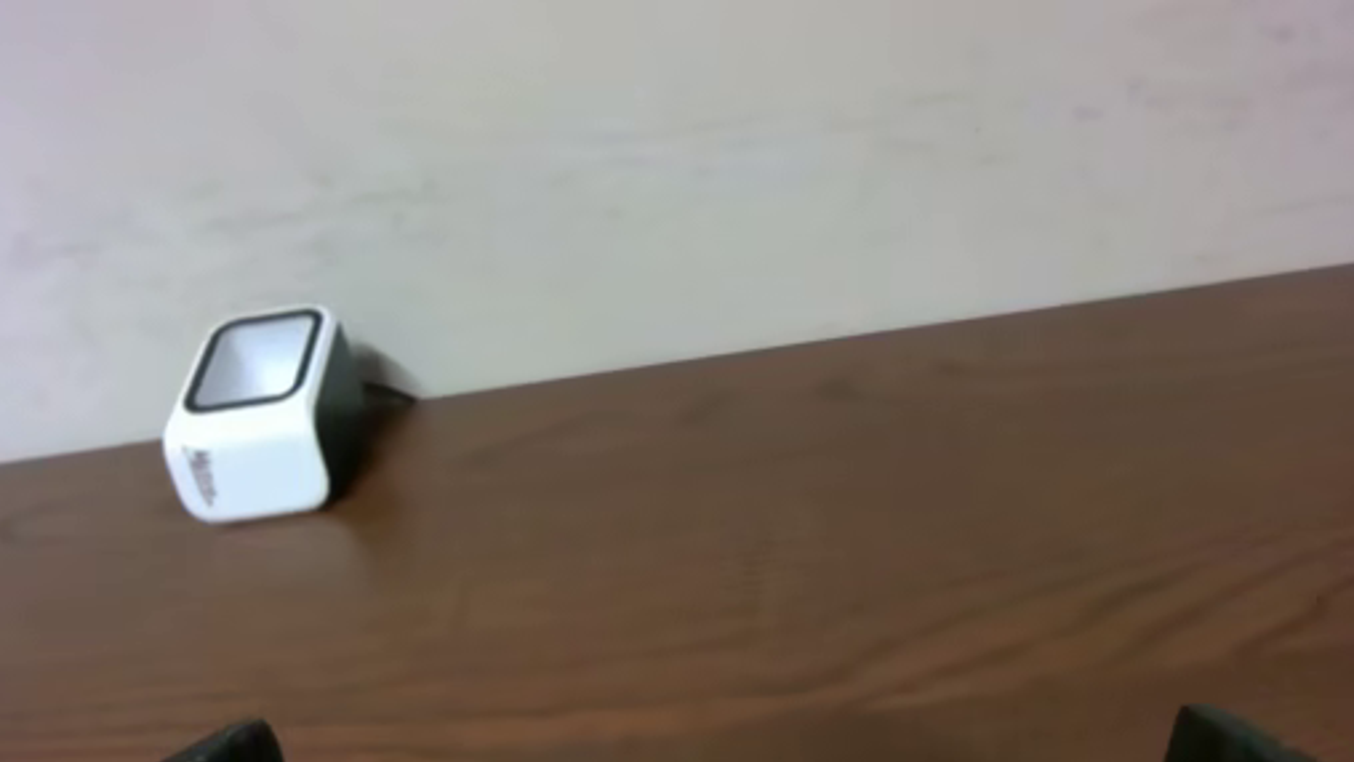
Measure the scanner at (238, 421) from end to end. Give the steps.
Physical size ≈ 11.9 cm
Edge pixels: (163, 437), (363, 395)
Size in the image = √((363 - 163)² + (437 - 395)²) = 204 px
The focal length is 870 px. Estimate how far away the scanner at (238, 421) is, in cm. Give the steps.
Depth = focal length · physical size / size in the image = 870 · 11.9 / 204 = 50.8 cm
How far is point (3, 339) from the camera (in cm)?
56.9
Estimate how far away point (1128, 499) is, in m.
0.416
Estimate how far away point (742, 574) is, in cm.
40.8
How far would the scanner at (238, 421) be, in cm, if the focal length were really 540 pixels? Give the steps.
Depth = focal length · physical size / size in the image = 540 · 11.9 / 204 = 31.5 cm
